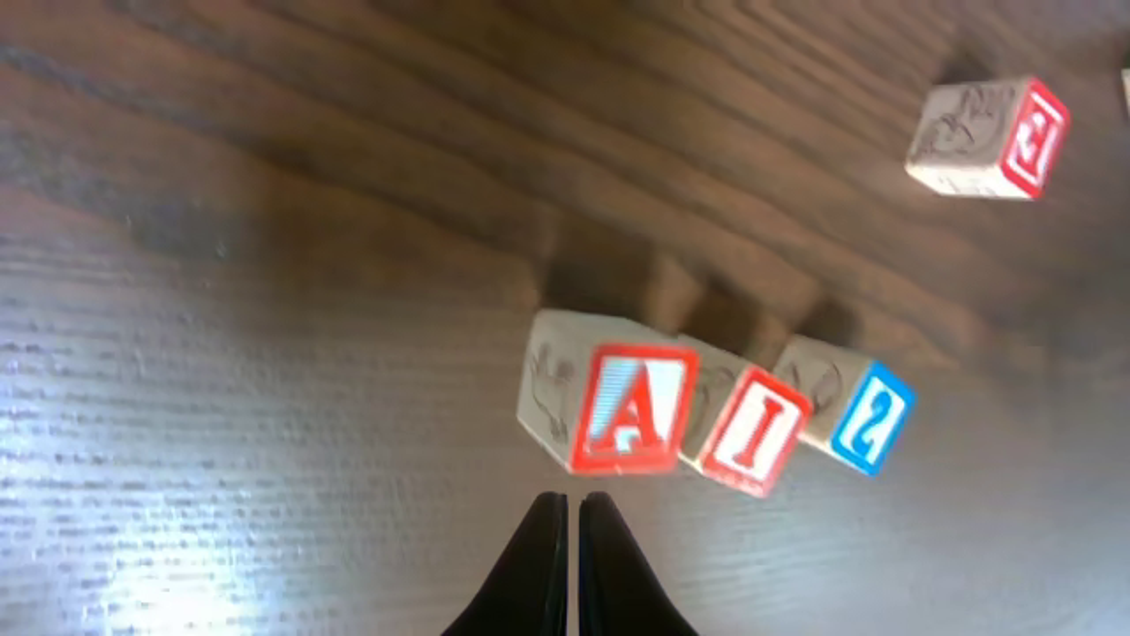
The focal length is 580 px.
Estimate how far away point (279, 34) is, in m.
0.106
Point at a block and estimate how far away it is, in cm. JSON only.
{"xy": [994, 124], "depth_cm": 17.5}
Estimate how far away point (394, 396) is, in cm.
13.4
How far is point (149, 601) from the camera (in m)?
0.119
